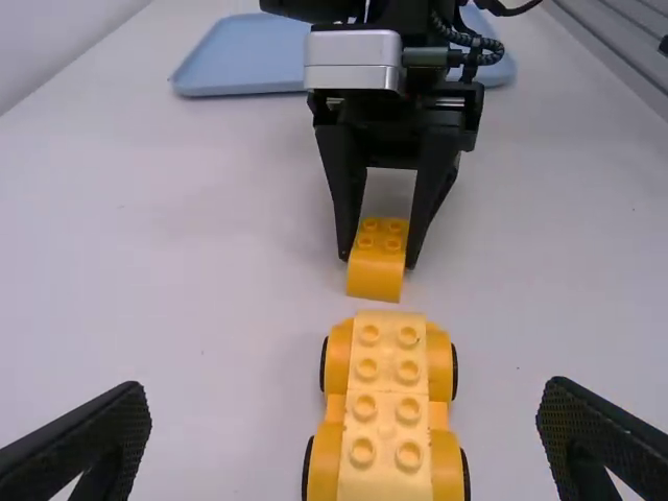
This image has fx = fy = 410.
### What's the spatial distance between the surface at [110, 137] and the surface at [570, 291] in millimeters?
415 mm

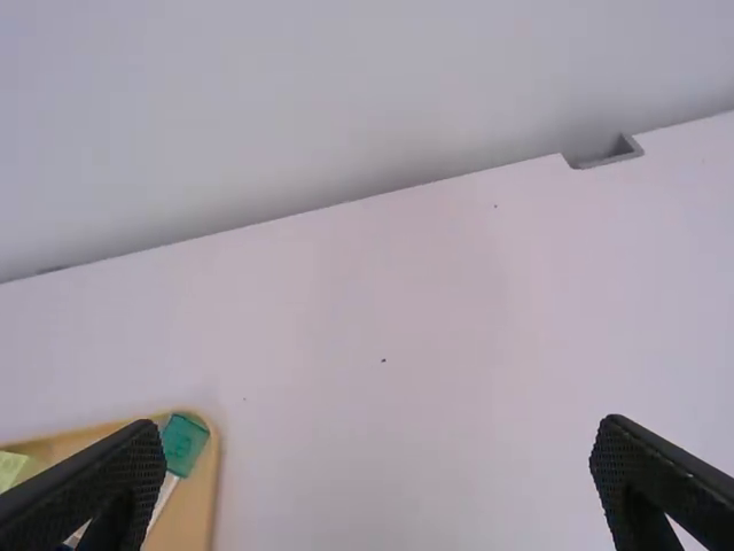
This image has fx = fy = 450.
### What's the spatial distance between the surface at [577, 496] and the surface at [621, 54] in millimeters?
357 mm

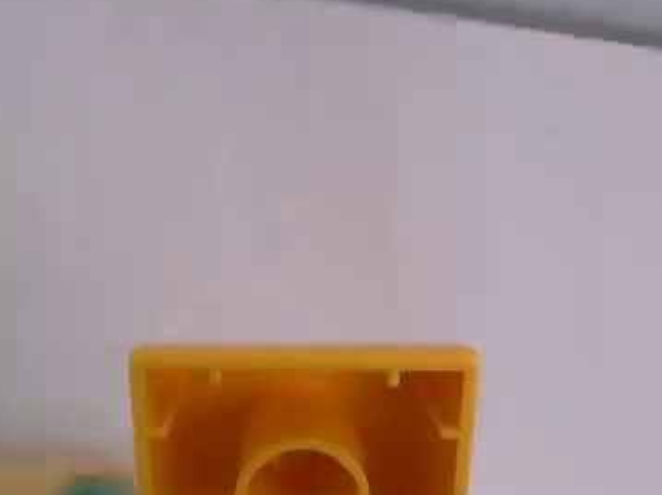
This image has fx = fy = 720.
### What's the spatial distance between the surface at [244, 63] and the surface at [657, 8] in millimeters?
218 mm

